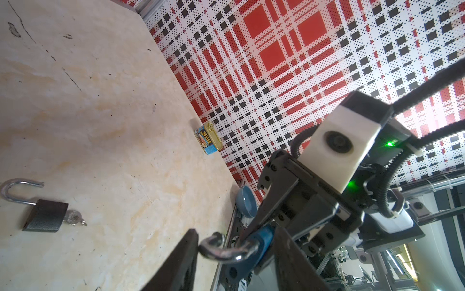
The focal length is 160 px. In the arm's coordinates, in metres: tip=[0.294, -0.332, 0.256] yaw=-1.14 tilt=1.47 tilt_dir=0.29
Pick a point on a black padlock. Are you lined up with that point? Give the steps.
Black padlock: pixel (47, 214)
Spot straight below the gripper: (234, 238)
Offset right in the picture ≈ -0.058 m
Offset up in the picture ≈ 0.066 m
Picture right, in the arm's axes = (cos(yaw), sin(yaw)) = (cos(-1.14), sin(-1.14)) = (0.418, -0.909)
Picture up, in the arm's axes = (-sin(yaw), cos(yaw)) = (0.909, 0.418)
Move = offset right · picture right + offset up · picture up = -0.058 · (0.418, -0.909) + 0.066 · (0.909, 0.418) = (0.036, 0.080) m
New position = tip + move = (0.294, -0.332) + (0.036, 0.080) = (0.330, -0.252) m
Distance to move = √(0.036² + 0.080²) = 0.088 m
Lined up (within 0.02 m)? 0.088 ≥ 0.02, so no
